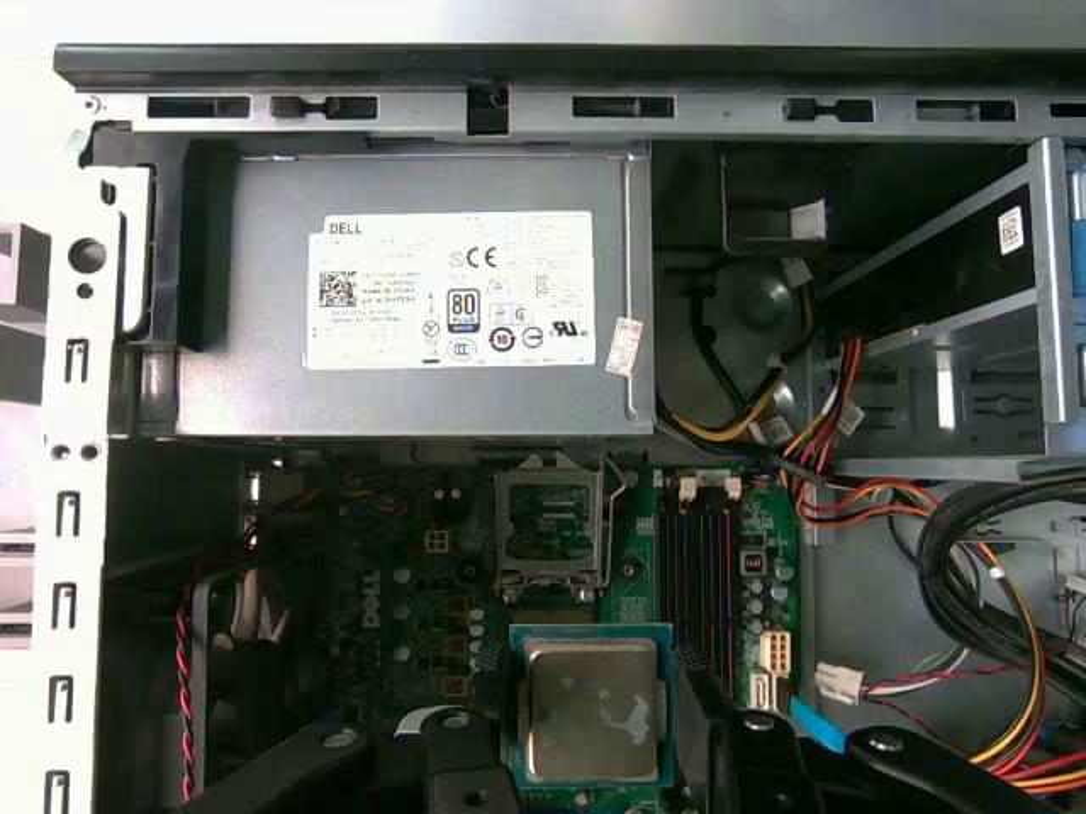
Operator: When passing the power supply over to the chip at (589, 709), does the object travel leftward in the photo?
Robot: no
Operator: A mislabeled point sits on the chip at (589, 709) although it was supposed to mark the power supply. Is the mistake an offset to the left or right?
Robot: right
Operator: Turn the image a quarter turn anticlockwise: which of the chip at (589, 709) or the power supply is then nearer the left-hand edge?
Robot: the power supply
